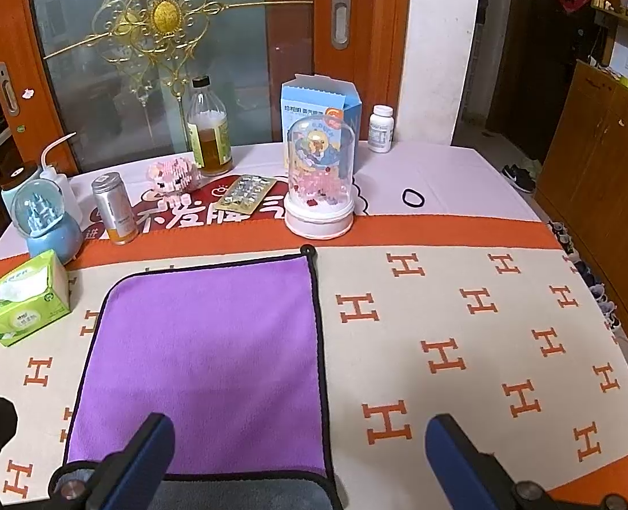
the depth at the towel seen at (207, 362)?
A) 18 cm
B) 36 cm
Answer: B
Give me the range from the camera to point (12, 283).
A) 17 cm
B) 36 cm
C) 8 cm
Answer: B
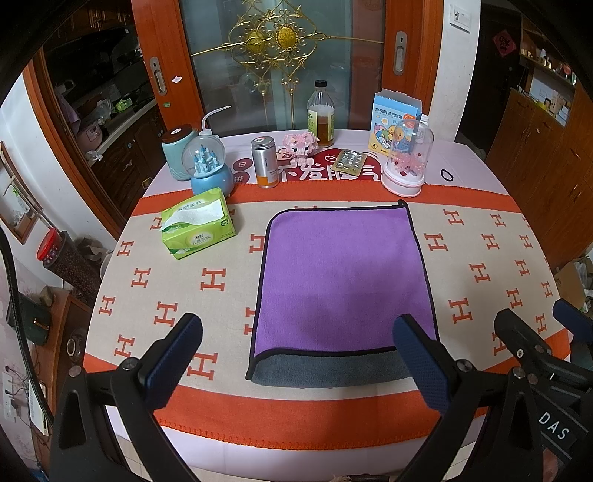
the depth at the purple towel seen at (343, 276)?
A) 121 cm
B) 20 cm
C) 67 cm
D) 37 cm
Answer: D
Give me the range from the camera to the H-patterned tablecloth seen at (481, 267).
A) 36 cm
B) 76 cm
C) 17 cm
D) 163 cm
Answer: A
